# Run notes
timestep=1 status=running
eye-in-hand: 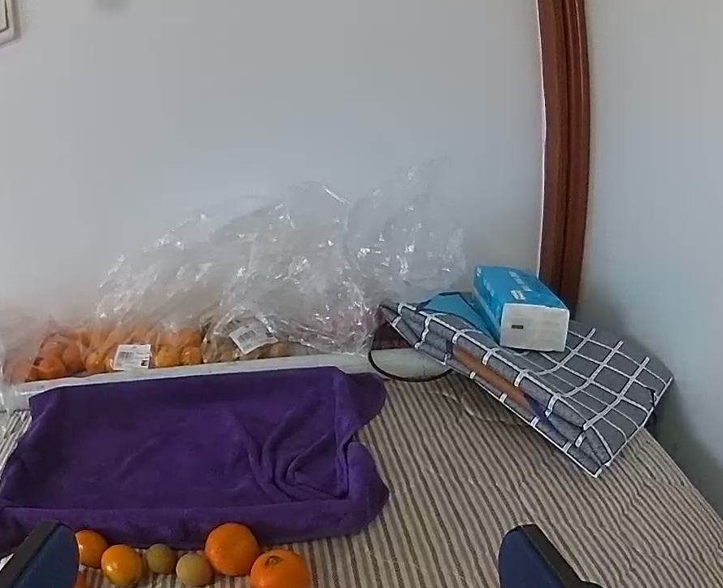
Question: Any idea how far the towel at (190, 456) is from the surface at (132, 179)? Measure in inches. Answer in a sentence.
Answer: The direct distance between the towel at (190, 456) and the surface at (132, 179) works out to 15.3 inches.

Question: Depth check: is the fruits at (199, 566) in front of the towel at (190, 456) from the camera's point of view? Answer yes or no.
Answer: Yes.

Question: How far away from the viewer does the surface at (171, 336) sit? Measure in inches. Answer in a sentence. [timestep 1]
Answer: Looking through the camera, the surface at (171, 336) is about 24.0 inches away.

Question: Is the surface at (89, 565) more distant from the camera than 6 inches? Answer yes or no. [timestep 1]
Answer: Yes.

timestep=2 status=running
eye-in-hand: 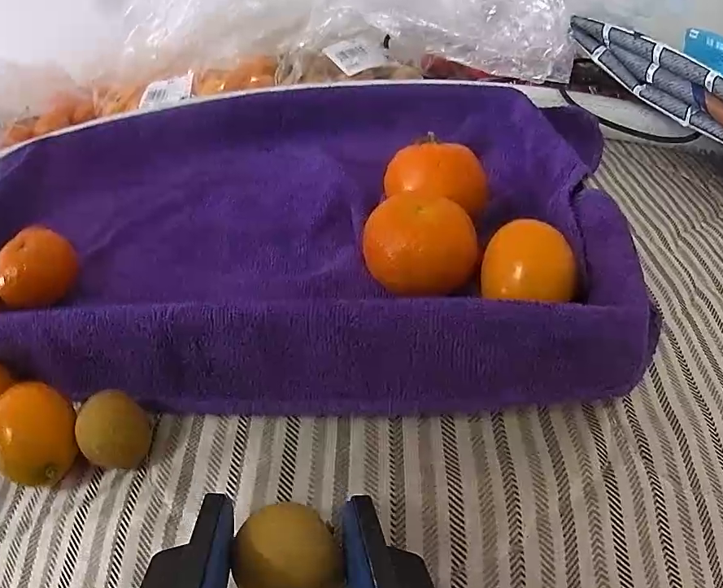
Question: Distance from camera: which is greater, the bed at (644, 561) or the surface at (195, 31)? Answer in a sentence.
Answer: Checking the bed at (644, 561) against the surface at (195, 31), the farther from the camera turns out to be the surface at (195, 31).

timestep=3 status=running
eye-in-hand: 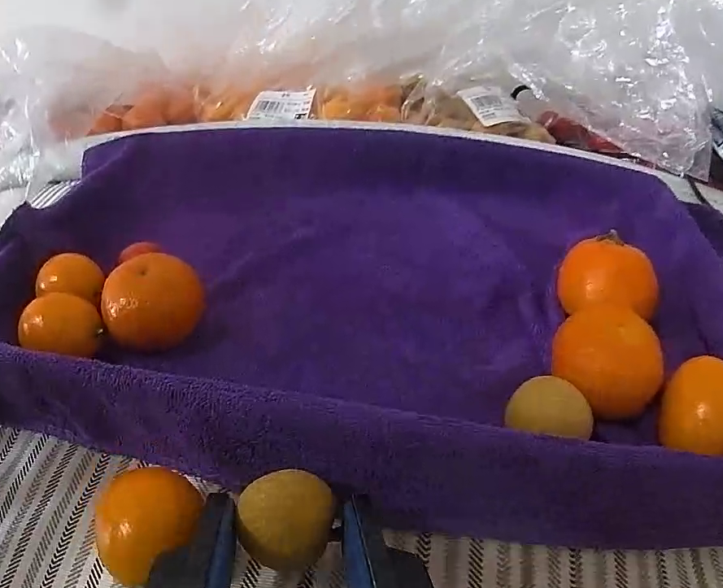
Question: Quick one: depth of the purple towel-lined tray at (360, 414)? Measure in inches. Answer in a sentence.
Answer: The range from the camera to the purple towel-lined tray at (360, 414) is 4.8 inches.

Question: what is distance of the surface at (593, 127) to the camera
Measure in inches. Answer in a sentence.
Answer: The camera's distance to the surface at (593, 127) comes out to 11.6 inches.

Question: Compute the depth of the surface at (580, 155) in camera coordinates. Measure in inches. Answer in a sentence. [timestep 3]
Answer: The depth of the surface at (580, 155) is 10.9 inches.

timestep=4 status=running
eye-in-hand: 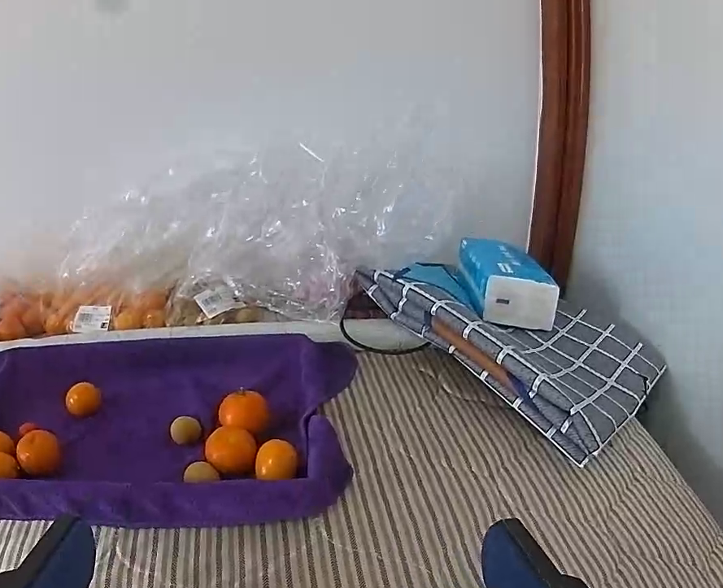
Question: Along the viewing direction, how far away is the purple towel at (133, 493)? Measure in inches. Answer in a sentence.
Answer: The purple towel at (133, 493) appears at a camera distance of 12.0 inches.

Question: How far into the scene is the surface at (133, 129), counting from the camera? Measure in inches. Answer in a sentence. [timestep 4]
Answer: The distance between the lens and the surface at (133, 129) is 22.3 inches.

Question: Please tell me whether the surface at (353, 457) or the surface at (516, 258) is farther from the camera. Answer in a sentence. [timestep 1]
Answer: Of the two, the surface at (353, 457) and the surface at (516, 258), the farther is the surface at (516, 258).

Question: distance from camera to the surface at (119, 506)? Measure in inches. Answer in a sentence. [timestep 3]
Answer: The surface at (119, 506) lies at roughly 4.3 inches from the camera.

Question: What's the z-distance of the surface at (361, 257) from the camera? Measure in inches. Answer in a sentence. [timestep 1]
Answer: The photo places the surface at (361, 257) at a depth of 21.2 inches.

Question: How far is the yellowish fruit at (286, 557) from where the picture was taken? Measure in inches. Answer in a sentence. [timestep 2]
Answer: Seen from the camera, the yellowish fruit at (286, 557) lies at a depth of 3.7 inches.

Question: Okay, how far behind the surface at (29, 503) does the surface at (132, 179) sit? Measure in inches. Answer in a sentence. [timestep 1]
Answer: The distance from the camera to the surface at (132, 179) minus the distance to the surface at (29, 503) comes out to 10.0 inches.

